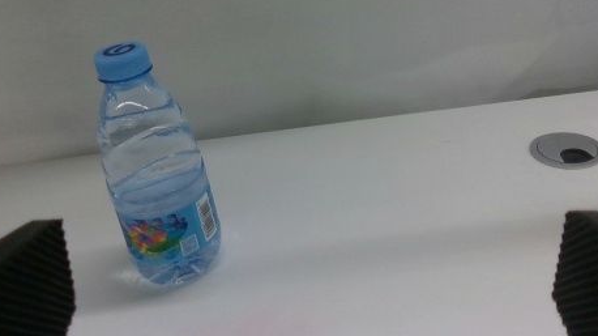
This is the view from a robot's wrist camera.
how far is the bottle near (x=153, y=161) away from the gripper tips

26.4 cm.

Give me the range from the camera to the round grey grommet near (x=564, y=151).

48.9 cm.

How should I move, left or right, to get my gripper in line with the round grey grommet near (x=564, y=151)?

Right.

